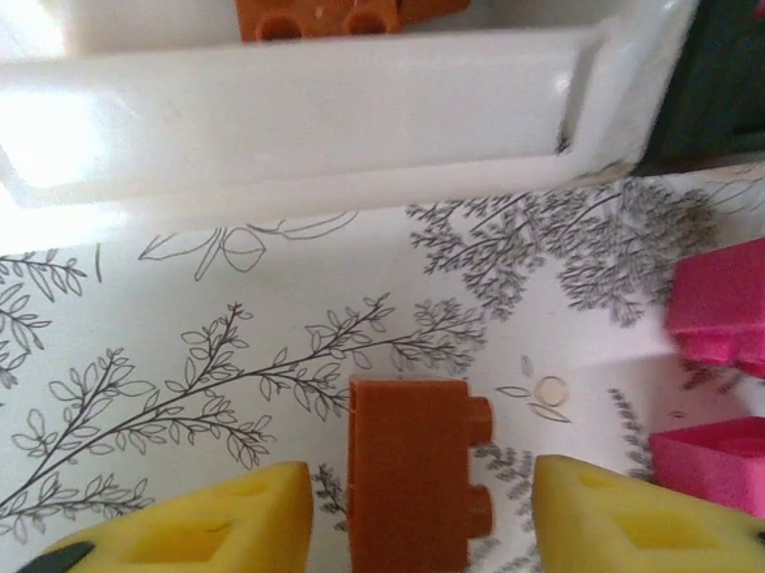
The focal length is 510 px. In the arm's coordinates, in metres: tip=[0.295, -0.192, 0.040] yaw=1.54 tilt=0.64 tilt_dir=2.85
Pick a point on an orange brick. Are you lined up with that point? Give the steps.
Orange brick: pixel (415, 474)
Where the gripper would land, going straight down: (422, 484)
Offset right in the picture ≈ -0.003 m
Offset up in the picture ≈ 0.004 m
Picture right, in the arm's axes = (cos(yaw), sin(yaw)) = (cos(1.54), sin(1.54)) = (0.031, 1.000)
Picture up, in the arm's axes = (-sin(yaw), cos(yaw)) = (-1.000, 0.031)
Move = offset right · picture right + offset up · picture up = -0.003 · (0.031, 1.000) + 0.004 · (-1.000, 0.031) = (-0.004, -0.003) m
New position = tip + move = (0.295, -0.192) + (-0.004, -0.003) = (0.291, -0.195) m
Distance to move = √((-0.004)² + (-0.003)²) = 0.005 m
Lined up (within 0.02 m)? 0.005 < 0.02, so yes
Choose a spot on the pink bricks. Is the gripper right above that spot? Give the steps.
Pink bricks: pixel (755, 304)
Where the gripper would land, going straight down: (422, 484)
Offset right in the picture ≈ 0.066 m
Offset up in the picture ≈ 0.033 m
Picture right, in the arm's axes = (cos(yaw), sin(yaw)) = (cos(1.54), sin(1.54)) = (0.031, 1.000)
Picture up, in the arm's axes = (-sin(yaw), cos(yaw)) = (-1.000, 0.031)
Move = offset right · picture right + offset up · picture up = 0.066 · (0.031, 1.000) + 0.033 · (-1.000, 0.031) = (-0.031, 0.067) m
New position = tip + move = (0.295, -0.192) + (-0.031, 0.067) = (0.264, -0.125) m
Distance to move = √((-0.031)² + 0.067²) = 0.074 m
Lined up (within 0.02 m)? 0.074 ≥ 0.02, so no
